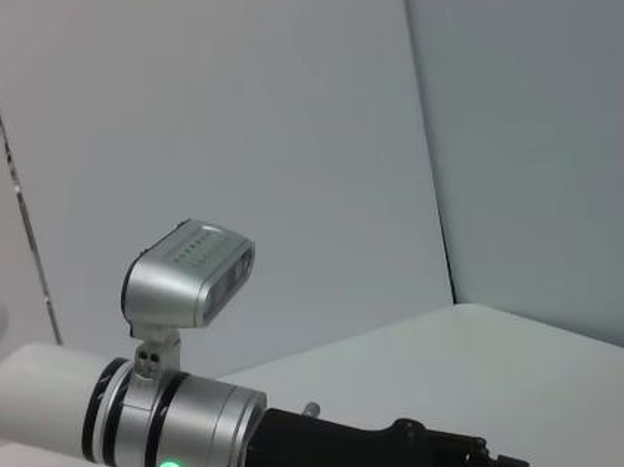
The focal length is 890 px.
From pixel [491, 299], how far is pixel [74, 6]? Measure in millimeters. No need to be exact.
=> 491
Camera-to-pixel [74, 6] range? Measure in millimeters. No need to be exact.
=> 802
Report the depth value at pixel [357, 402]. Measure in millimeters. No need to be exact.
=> 740
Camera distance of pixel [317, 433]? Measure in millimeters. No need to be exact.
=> 464
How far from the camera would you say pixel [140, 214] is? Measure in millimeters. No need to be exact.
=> 843
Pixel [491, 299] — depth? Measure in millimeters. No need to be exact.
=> 924
